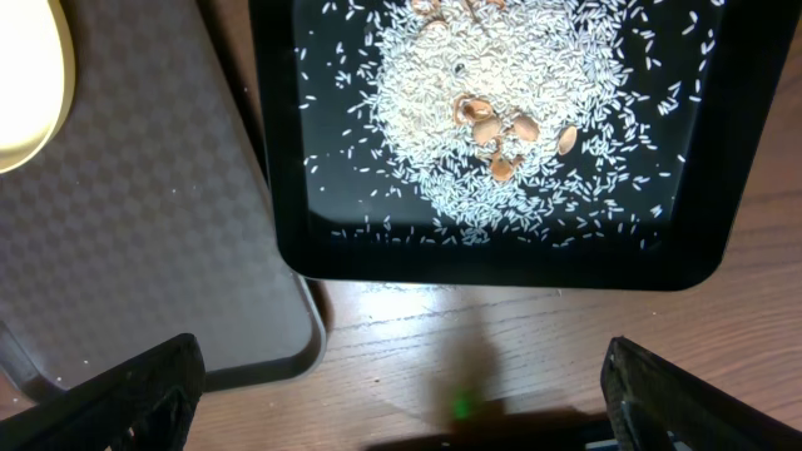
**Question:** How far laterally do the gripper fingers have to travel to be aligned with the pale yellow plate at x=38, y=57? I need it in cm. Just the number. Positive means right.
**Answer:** -23.8

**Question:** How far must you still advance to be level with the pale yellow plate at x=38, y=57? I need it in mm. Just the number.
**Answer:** 214

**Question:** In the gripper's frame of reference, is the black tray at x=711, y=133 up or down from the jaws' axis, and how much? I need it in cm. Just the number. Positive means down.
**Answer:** -2.0

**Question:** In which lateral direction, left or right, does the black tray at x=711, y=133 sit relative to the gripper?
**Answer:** right

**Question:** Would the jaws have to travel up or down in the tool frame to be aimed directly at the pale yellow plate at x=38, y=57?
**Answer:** up

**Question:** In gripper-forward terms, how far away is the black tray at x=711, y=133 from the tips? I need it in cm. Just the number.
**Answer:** 17.2

